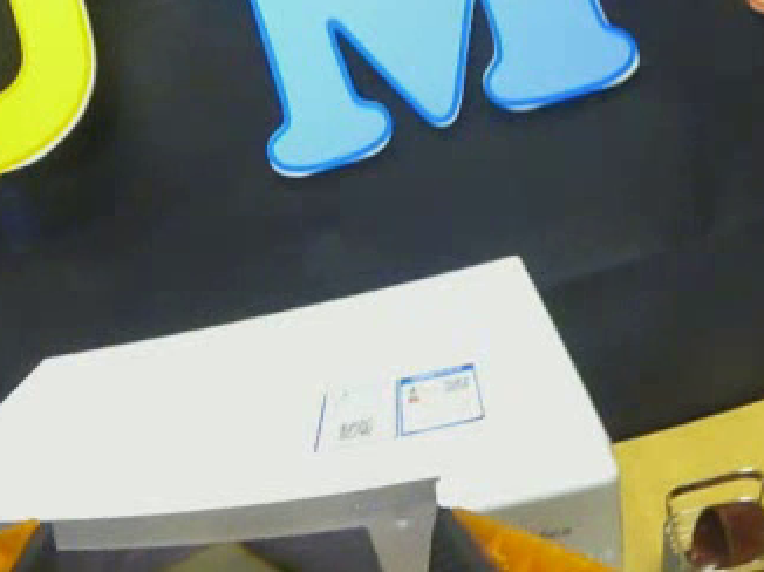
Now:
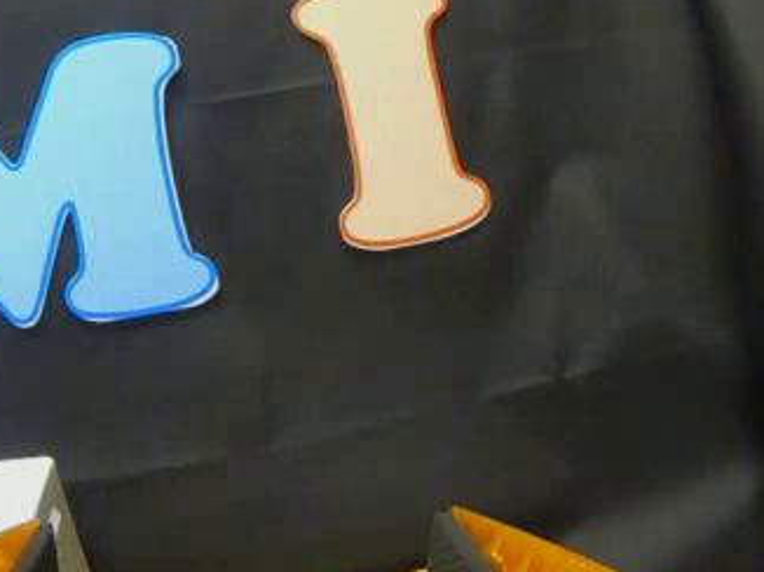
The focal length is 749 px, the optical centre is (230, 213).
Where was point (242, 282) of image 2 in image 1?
[656, 58]
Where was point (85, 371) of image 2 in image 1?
[509, 169]
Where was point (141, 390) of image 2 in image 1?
[573, 183]
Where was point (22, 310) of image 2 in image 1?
[439, 107]
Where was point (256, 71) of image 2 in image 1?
out of view
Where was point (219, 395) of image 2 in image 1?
[660, 186]
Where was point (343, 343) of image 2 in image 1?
out of view
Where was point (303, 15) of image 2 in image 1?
out of view
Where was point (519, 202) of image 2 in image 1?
out of view
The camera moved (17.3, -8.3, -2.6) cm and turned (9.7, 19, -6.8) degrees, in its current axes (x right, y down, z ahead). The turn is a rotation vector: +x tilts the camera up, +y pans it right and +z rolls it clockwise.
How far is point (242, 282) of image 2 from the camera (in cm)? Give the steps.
In image 1: (656, 58)
Lens distortion: too large to triangulate
Depth by eye ≈ 69.6 cm
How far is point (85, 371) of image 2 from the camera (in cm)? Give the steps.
In image 1: (509, 169)
Lens distortion: too large to triangulate
Depth by eye ≈ 67.5 cm
